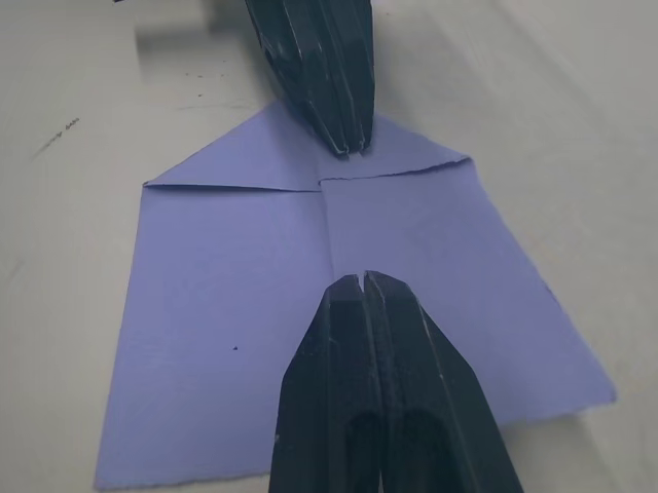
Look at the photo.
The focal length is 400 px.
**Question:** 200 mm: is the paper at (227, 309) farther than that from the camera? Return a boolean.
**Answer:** False

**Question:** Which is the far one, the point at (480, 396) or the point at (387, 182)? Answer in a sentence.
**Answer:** The point at (387, 182) is further.

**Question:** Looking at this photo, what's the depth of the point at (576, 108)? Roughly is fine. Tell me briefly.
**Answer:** 160 mm.

